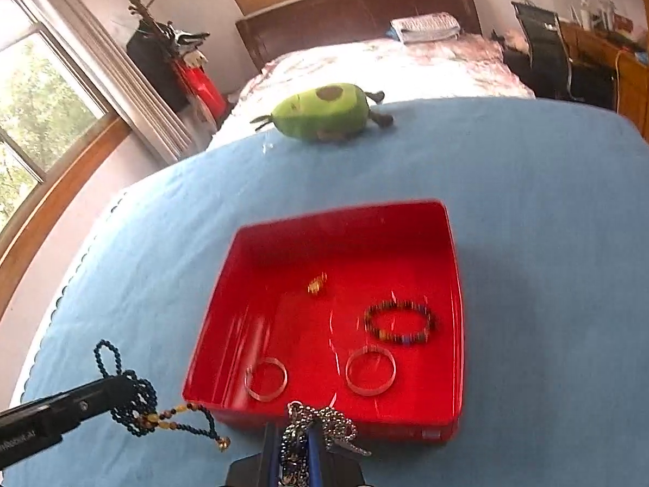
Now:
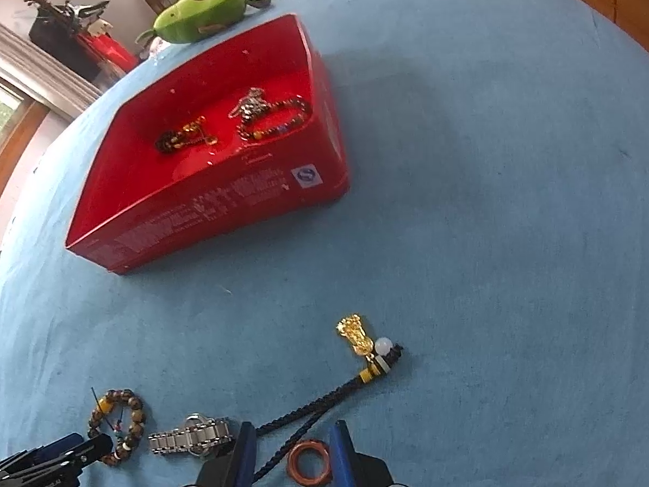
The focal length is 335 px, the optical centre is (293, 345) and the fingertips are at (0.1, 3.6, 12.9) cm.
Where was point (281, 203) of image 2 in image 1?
[400, 438]
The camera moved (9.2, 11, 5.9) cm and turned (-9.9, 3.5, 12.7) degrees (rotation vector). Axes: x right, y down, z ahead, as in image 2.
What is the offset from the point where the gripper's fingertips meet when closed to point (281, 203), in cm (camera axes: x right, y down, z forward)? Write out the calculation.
Same point in image 1: (400, 438)
Lens distortion: too large to triangulate
Depth by eye: about 21.9 cm
Right of the camera: about -0.9 cm
Down from the camera: about -9.9 cm
Offset = (right, down, depth) - fingertips = (-0.9, -9.9, 21.9) - (0.1, 3.6, 12.9) = (-1.0, -13.5, 9.0) cm
Between the fingers? no
